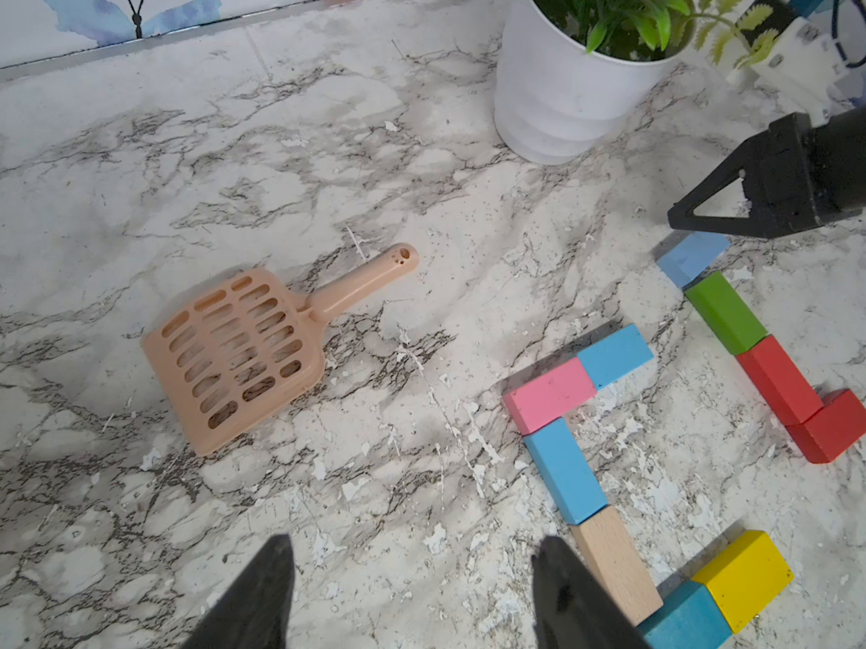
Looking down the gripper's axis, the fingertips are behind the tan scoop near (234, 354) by 6.4 inches.
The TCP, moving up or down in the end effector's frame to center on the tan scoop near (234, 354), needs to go 2.1 inches down.
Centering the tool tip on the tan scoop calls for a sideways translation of 4.4 inches left.
